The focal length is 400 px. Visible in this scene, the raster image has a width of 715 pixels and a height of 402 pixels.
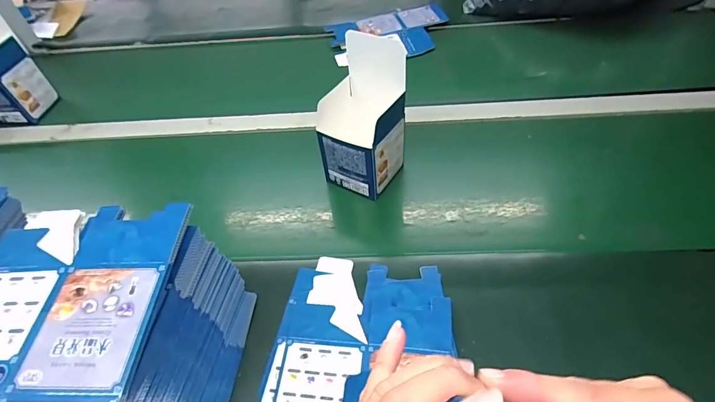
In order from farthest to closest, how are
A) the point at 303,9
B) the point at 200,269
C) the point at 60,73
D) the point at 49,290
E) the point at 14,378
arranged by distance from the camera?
the point at 303,9 → the point at 60,73 → the point at 200,269 → the point at 49,290 → the point at 14,378

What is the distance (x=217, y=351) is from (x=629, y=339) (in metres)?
0.394

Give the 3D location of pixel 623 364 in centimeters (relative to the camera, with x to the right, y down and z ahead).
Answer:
(25.1, 15.4, 37.7)

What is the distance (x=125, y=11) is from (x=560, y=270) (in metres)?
1.045

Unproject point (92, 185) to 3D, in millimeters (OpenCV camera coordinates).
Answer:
(-507, -29, 767)

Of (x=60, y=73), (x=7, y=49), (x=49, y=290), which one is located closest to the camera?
(x=49, y=290)

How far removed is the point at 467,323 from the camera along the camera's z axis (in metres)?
0.415

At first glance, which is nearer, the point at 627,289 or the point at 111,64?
the point at 627,289

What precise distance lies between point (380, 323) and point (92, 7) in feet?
3.404

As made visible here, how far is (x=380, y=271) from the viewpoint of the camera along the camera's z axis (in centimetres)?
45.2

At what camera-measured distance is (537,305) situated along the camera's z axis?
414 mm

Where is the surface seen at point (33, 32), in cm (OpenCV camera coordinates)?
(-67.9, -35.4, 83.9)

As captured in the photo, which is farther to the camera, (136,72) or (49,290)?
(136,72)

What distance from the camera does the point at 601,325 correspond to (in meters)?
0.397

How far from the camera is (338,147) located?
49.3 centimetres

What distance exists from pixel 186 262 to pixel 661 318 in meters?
0.446

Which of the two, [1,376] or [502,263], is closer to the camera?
[1,376]

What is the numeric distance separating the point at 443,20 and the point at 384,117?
428mm

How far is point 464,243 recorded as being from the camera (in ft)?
1.567

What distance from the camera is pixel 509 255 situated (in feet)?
1.482

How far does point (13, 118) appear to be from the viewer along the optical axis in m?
0.681

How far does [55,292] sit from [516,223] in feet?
1.506

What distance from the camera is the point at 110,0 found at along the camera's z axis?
3.192ft
